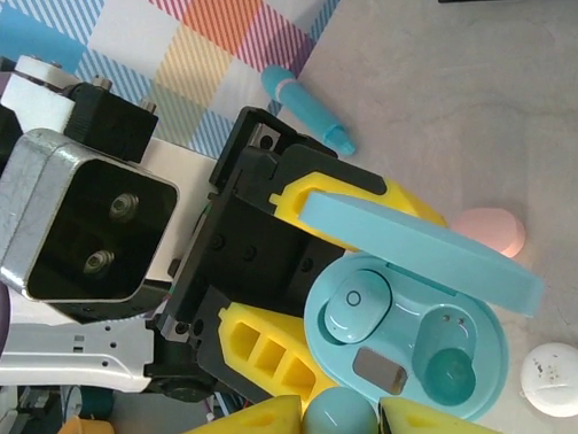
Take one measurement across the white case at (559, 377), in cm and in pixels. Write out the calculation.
Real size ≈ 5.0 cm
Endpoints: (559, 342), (559, 417)
Size in pixels = 417 - 342 = 75 px
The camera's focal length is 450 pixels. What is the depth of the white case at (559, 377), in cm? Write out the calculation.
Depth = focal length * real size / size in pixels = 450 * 5.0 / 75 = 30.0 cm
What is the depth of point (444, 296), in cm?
11.7
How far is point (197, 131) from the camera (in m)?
0.696
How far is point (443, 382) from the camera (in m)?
0.115
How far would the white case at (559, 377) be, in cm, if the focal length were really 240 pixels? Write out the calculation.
Depth = focal length * real size / size in pixels = 240 * 5.0 / 75 = 16.0 cm
